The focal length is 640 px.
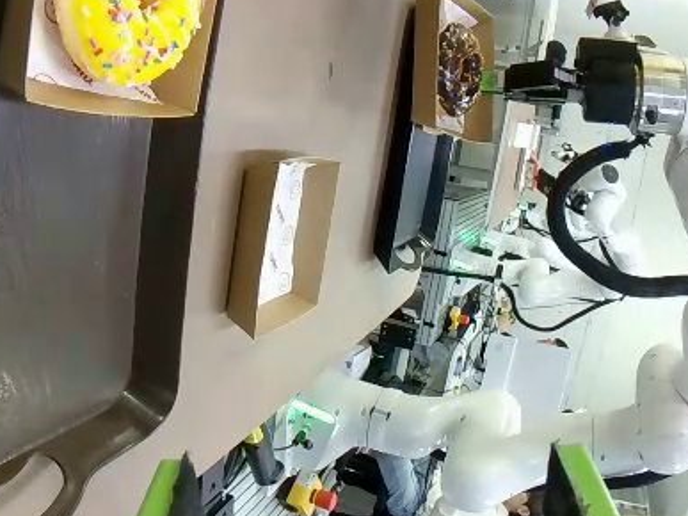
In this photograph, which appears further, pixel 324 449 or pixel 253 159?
pixel 324 449

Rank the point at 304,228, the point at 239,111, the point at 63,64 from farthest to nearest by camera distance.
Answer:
the point at 304,228, the point at 239,111, the point at 63,64

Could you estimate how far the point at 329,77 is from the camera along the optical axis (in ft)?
1.961

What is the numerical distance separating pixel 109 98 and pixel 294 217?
0.997 feet

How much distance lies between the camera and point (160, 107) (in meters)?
0.331

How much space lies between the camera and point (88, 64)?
268 mm

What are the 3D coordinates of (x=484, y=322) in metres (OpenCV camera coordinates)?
(0.686, 0.319, 3.092)

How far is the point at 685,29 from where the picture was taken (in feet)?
11.998

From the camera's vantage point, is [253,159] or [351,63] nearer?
[253,159]

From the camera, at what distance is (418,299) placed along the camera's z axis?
2590mm

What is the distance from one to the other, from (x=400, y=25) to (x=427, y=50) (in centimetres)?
5.0

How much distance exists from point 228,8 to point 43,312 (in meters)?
0.234

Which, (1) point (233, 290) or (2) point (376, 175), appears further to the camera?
(2) point (376, 175)

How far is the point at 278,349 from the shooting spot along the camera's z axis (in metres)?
0.628

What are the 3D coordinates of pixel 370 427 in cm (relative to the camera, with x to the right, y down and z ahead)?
(4.4, 28.8, 106.8)

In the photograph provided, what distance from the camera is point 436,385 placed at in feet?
9.238

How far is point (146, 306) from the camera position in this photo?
0.391 m

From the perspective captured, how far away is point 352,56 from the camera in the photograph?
2.077 ft

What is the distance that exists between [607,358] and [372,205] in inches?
139.61

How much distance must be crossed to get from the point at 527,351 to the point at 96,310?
2.584m

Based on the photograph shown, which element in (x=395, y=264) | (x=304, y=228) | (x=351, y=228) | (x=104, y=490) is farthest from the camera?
(x=395, y=264)

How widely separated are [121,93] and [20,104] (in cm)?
6.0

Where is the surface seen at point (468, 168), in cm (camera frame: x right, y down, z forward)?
(48.4, -35.1, 246.4)
